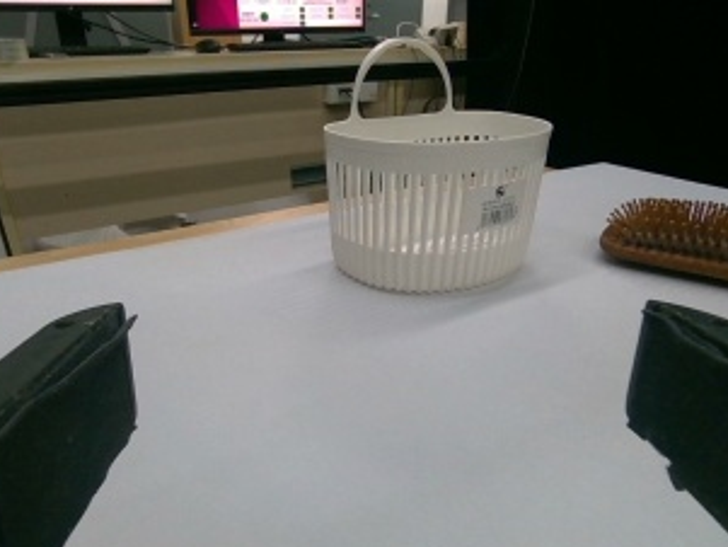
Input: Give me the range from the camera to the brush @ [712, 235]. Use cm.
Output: Around 35.9 centimeters.
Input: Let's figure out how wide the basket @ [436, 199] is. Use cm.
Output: About 14.2 centimeters across.
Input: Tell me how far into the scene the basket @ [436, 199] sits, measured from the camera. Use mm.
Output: It's 319 millimeters away.
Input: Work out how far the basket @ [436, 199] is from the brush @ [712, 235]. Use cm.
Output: Looks like 20.4 centimeters.
